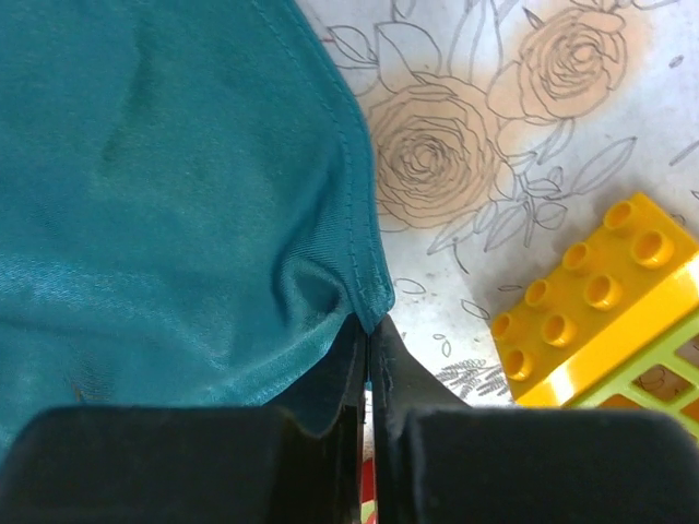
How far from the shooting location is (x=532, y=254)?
0.14 metres

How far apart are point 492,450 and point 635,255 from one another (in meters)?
0.11

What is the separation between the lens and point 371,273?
0.452ft

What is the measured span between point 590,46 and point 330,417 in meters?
0.10

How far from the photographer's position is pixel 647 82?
115 mm

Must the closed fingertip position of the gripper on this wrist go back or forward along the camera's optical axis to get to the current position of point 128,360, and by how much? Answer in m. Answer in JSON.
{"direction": "forward", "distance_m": 0.021}

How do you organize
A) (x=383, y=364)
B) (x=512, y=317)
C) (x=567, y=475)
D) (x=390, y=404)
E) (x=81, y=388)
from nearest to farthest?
(x=567, y=475), (x=390, y=404), (x=383, y=364), (x=512, y=317), (x=81, y=388)

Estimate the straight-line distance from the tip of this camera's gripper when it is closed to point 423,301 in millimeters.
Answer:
20

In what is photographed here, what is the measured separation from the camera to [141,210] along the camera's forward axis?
0.446ft

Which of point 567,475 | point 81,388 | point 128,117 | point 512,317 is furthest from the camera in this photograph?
point 81,388

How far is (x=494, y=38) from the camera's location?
0.363 ft

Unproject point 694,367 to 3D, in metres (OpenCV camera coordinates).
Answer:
(0.095, 0.029, 0.124)

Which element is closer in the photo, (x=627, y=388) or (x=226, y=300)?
(x=627, y=388)

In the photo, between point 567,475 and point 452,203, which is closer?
point 567,475

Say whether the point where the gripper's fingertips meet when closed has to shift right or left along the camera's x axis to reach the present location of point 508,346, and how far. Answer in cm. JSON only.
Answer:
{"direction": "right", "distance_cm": 4.4}

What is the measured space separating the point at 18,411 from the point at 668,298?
0.23m

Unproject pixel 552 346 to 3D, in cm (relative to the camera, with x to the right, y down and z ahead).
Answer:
(5.8, 2.4, 13.1)

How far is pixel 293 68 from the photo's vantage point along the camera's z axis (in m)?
0.11

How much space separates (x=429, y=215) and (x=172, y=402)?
0.399 feet

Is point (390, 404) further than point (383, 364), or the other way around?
point (383, 364)

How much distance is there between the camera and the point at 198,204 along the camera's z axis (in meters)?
0.14

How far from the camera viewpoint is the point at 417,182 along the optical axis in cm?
13.1

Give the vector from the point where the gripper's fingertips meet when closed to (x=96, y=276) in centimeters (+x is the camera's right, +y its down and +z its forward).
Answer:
(-8.5, -1.5, 0.0)

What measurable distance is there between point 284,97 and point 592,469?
0.11 m

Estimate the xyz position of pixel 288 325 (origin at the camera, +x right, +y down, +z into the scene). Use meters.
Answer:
(-0.020, 0.021, 0.155)

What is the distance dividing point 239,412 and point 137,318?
0.14 m

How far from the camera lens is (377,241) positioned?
13.5 cm
